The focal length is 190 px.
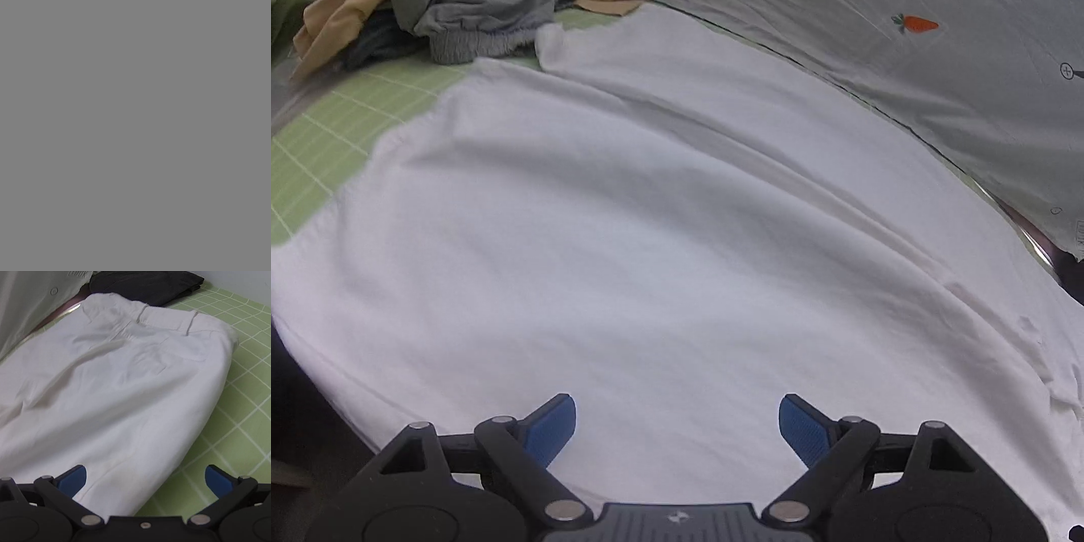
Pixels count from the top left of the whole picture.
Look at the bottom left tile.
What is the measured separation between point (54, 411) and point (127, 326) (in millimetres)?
184

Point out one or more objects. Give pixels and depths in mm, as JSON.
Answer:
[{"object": "folded dark garment", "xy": [146, 283], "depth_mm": 406}, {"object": "trouser fabric", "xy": [98, 386], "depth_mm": 244}]

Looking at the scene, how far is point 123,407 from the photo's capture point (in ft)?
0.662

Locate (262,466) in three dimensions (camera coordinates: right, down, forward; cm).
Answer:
(13.2, 6.1, 15.6)

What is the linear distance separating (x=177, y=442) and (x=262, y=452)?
107 millimetres

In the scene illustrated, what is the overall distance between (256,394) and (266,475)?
0.353 feet

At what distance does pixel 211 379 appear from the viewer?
0.164 metres

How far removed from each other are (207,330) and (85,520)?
9.19 inches

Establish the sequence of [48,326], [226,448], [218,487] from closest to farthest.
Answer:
[218,487] < [226,448] < [48,326]

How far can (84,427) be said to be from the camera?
20.3 cm

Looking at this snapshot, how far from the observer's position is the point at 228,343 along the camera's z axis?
180 millimetres

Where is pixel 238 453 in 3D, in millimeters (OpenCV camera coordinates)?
(110, 50, 175)

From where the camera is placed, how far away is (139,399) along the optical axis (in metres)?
0.201

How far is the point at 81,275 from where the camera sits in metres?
0.478

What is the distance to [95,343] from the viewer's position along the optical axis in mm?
300

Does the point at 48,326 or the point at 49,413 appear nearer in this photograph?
the point at 49,413

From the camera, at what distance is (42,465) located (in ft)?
0.656

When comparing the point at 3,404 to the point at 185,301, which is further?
the point at 185,301
